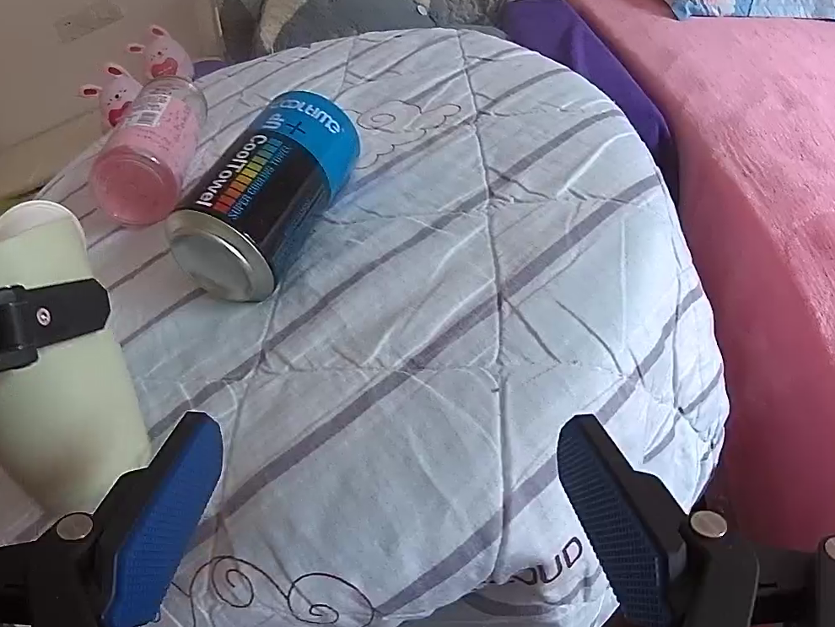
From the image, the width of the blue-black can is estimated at 6 centimeters.
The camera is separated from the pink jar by 32 centimeters.
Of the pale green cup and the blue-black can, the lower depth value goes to the pale green cup.
